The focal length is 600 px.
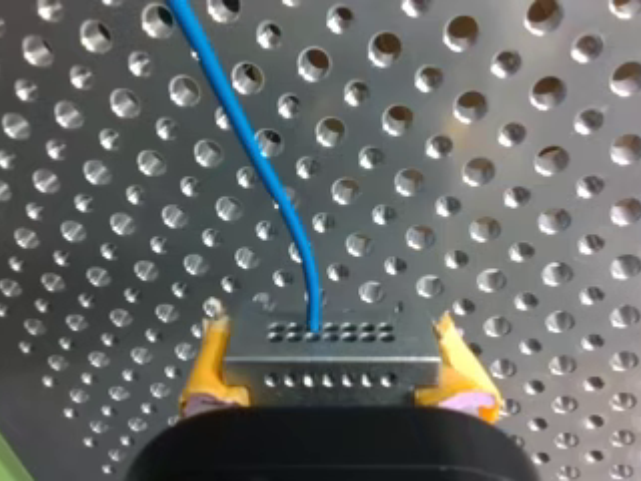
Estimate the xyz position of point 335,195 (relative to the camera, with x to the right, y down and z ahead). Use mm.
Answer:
(5, -14, 192)

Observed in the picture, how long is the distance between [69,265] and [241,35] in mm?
113

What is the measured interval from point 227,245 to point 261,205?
0.022 meters

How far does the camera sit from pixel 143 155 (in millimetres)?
194

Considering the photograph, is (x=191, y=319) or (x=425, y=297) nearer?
(x=425, y=297)

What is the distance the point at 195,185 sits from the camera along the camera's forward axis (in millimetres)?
200

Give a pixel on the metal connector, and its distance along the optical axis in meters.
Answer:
(335,353), 0.115 meters

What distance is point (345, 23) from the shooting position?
16.2 cm

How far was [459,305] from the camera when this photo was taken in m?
0.210

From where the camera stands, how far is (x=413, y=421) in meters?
0.080

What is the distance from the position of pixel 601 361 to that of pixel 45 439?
24.9 centimetres

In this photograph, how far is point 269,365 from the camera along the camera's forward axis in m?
0.114

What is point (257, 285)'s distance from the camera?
216mm

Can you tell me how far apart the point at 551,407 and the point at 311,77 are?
150 mm

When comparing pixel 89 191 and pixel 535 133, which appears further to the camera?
pixel 89 191

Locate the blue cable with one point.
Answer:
[239, 129]

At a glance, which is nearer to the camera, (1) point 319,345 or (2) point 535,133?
(1) point 319,345

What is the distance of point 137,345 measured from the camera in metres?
0.242

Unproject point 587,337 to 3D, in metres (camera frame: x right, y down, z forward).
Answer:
(0.092, 0.034, 0.208)
